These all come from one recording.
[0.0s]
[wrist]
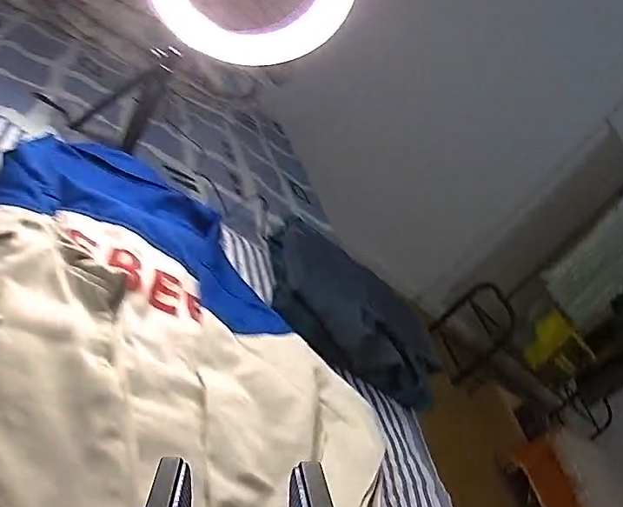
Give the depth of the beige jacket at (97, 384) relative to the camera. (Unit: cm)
38 cm.
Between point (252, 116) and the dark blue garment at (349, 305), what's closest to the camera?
The dark blue garment at (349, 305).
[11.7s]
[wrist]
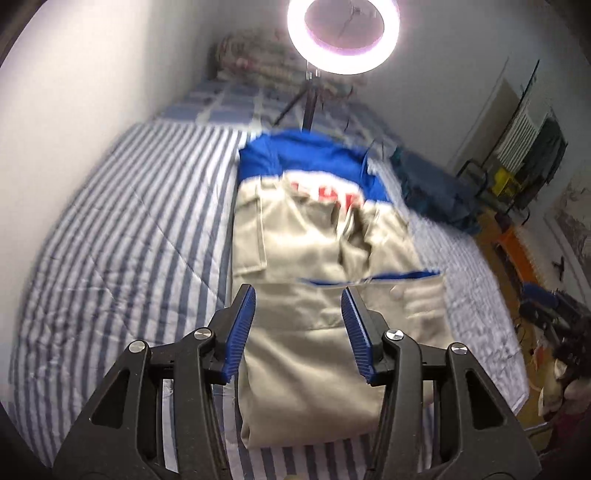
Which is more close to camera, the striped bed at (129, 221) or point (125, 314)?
Point (125, 314).
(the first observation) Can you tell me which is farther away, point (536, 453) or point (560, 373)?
Point (560, 373).
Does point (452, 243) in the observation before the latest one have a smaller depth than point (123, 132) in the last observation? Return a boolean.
False
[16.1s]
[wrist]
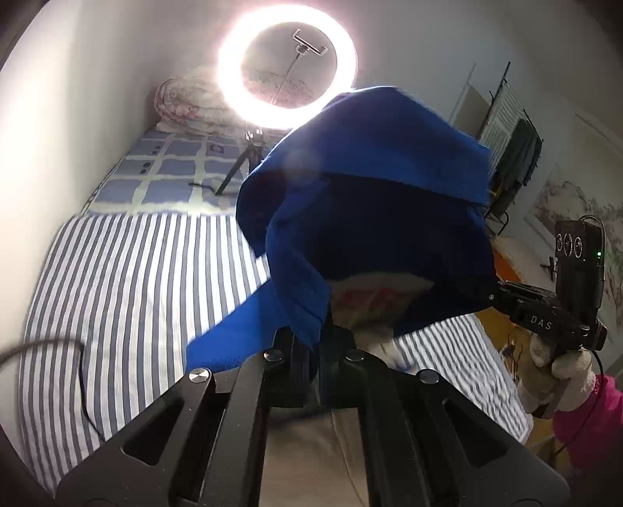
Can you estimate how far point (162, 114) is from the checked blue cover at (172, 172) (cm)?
41 cm.
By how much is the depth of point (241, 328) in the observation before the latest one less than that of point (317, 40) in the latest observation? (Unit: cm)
23 cm.
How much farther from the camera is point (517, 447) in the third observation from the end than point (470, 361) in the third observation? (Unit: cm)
150 cm.
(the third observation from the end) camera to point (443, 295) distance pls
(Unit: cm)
267 cm.
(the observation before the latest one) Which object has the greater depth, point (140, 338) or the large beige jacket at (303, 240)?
The large beige jacket at (303, 240).
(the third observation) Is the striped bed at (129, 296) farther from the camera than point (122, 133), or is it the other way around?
Point (122, 133).
